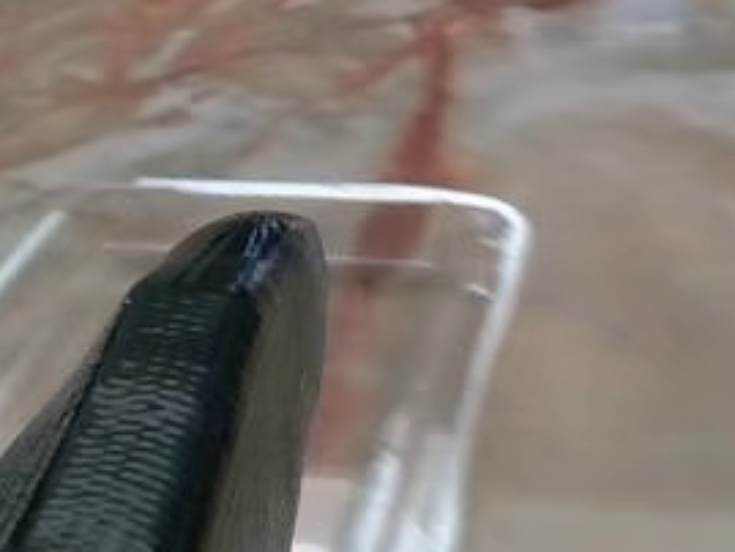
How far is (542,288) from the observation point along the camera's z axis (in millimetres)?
237

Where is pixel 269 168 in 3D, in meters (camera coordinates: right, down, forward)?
(-0.026, -0.029, 0.291)

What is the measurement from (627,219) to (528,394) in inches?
2.47

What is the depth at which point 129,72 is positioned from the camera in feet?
1.154

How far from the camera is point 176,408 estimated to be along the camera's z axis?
6.8 cm

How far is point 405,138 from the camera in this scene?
0.297 metres

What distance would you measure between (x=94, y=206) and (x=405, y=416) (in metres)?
0.116

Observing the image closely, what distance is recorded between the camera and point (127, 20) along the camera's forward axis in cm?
38.6

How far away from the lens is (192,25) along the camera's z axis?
1.231 ft

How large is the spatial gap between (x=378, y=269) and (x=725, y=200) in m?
0.084

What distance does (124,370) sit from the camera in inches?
2.81

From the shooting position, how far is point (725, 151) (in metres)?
0.273

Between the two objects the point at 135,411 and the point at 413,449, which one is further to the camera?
the point at 413,449

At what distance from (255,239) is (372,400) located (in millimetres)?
125

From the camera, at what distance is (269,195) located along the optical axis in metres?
0.259

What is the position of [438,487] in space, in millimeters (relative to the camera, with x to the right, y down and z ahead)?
(12, 36, 195)

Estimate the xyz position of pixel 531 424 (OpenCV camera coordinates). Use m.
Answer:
(0.030, 0.027, 0.206)

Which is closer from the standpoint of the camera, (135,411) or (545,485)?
(135,411)

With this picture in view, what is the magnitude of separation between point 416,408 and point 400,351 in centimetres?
1.7

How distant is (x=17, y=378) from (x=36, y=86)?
0.144m
